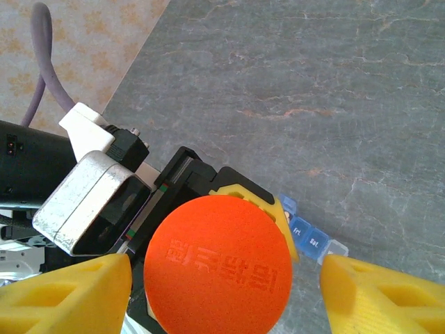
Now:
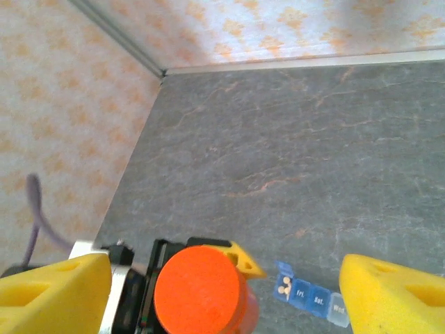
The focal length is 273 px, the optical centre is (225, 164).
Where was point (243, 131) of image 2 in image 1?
[280, 42]
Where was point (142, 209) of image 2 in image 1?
[147, 107]
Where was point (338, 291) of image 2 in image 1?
[336, 239]
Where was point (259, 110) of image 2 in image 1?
[306, 20]
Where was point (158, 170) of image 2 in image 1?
[172, 67]
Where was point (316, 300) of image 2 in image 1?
[312, 241]
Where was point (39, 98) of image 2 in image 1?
out of view
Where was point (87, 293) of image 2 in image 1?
on the gripper
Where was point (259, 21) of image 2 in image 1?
out of view
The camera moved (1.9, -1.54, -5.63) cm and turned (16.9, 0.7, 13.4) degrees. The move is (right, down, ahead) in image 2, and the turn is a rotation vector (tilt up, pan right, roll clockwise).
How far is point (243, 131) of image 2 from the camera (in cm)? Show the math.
In image 1: (280, 42)
Lens distortion: small
With the camera's turn undone = (280, 42) rotated by (-16.9, -0.7, -13.4) degrees = (254, 121)
Disparity in x = 254 - 243 = 11 px
Pixels from centre = 254 - 225 = 29 px
Depth = (focal length * move right - pixels from centre * move ahead) / disparity = (273 * 1.9 - 29 * (-5.63)) / 11 = (518.7 - (-163.27)) / 11 = 681.97 / 11 = 62.0 cm
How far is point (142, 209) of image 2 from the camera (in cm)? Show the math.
In image 1: (147, 107)
Lens distortion: small
With the camera's turn undone = (147, 107) rotated by (-16.9, -0.7, -13.4) degrees = (142, 208)
Disparity in y = 208 - 209 = -1 px, too small to triangulate
Estimated depth: about 69.6 cm
